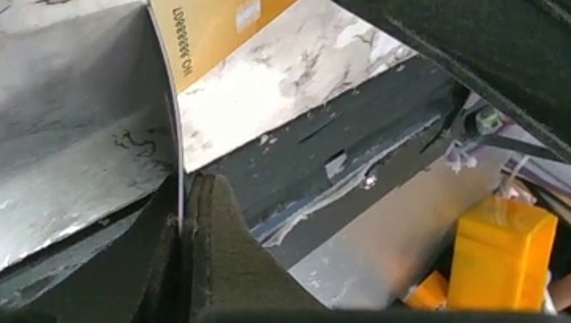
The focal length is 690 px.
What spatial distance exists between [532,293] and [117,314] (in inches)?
33.19

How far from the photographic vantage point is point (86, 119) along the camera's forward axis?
15.0cm

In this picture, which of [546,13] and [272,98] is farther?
[272,98]

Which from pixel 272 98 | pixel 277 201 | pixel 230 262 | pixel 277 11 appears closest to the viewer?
pixel 230 262

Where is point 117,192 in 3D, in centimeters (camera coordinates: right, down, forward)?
(-4.5, 0.8, 18.3)

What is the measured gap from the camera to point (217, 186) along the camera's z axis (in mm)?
133

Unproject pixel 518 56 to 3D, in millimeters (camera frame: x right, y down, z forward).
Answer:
(49, -23, 150)

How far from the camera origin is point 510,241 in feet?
2.487

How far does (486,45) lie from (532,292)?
763 millimetres

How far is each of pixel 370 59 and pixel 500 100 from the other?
11.5 centimetres

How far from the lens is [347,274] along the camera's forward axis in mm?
496

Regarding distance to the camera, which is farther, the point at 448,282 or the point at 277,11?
the point at 448,282

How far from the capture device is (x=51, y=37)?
124 mm

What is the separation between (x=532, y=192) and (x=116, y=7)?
29.70 inches

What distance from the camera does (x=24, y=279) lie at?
0.175 m

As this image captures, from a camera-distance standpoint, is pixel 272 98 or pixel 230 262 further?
pixel 272 98

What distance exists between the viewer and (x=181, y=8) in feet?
0.489

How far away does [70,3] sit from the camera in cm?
12.2

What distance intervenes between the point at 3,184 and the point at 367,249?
38.0 cm

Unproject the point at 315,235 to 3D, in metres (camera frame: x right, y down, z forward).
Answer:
(0.014, 0.037, 0.356)

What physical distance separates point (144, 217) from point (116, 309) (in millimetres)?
36

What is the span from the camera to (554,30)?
0.472 ft

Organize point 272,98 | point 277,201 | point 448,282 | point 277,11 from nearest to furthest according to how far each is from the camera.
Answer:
point 277,11 → point 272,98 → point 277,201 → point 448,282
